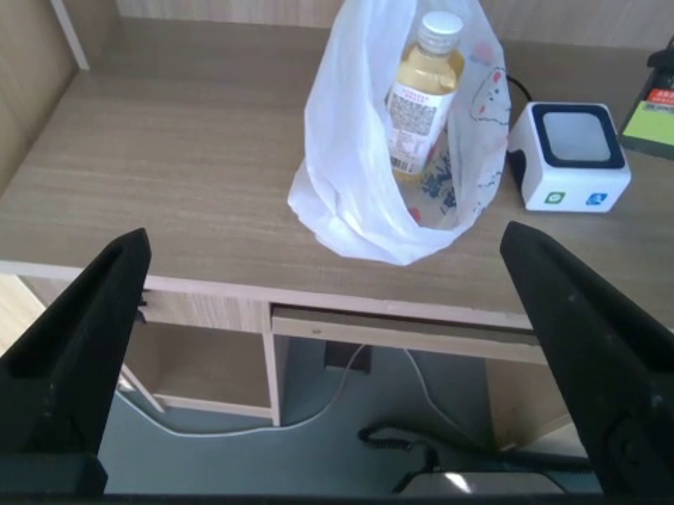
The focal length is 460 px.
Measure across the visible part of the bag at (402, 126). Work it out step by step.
True size ~ 20.9 cm
Edges: (307, 108), (504, 146)
Size in pixels = sqrt((504 - 307)**2 + (146 - 108)**2) = 201 px
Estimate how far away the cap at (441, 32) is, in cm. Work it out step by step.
True size ~ 3.5 cm
Edges: (419, 32), (461, 32)
Size in pixels = 461 - 419 = 42 px
Depth = focal length * true size / size in pixels = 460 * 3.5 / 42 = 38.3 cm
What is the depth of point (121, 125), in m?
0.574
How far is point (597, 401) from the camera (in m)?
0.090
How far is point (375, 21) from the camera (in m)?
0.392
